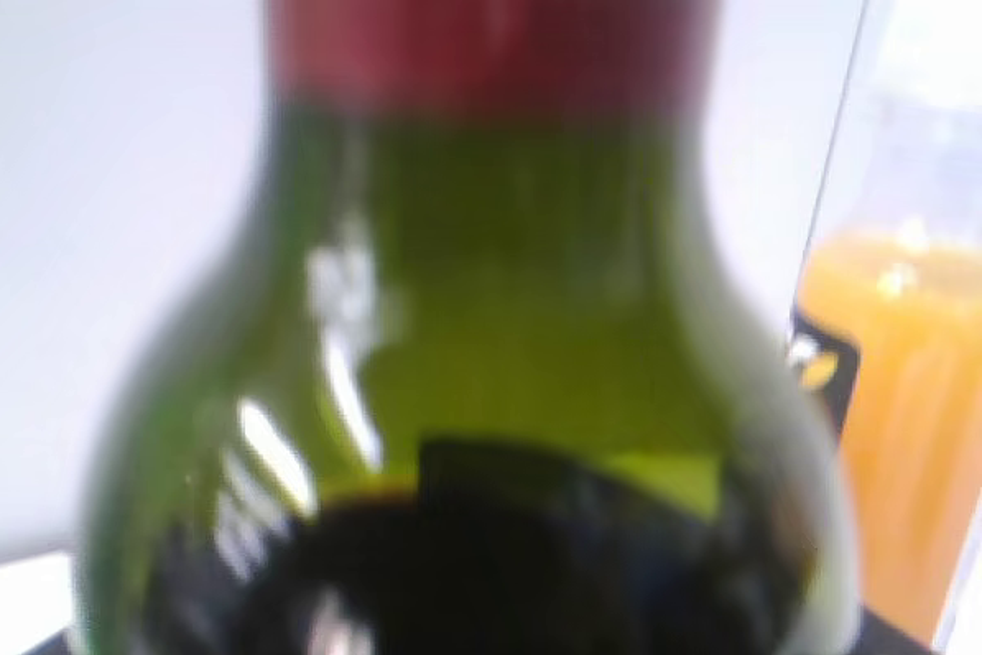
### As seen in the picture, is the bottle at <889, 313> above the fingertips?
Yes.

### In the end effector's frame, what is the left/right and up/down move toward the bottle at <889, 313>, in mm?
The sideways and vertical offset from the gripper's axis to the bottle at <889, 313> is 85 millimeters right and 25 millimeters up.

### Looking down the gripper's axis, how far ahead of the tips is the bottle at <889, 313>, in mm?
The approach-axis offset between the TCP and the bottle at <889, 313> is 59 millimeters.

